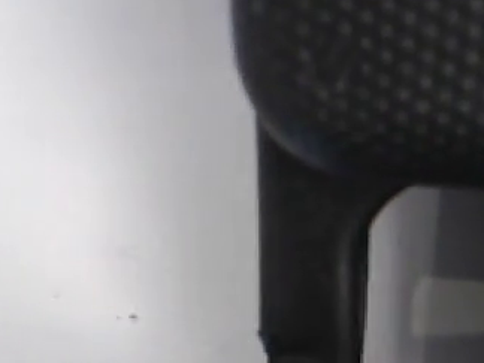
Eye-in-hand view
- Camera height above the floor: 13.4 cm
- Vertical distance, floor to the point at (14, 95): 0.0 cm
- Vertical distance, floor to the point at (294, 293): 3.7 cm
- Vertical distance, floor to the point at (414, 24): 4.7 cm
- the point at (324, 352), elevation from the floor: 3.7 cm
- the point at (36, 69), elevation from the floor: 0.0 cm
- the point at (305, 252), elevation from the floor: 3.5 cm
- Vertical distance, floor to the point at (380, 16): 4.7 cm
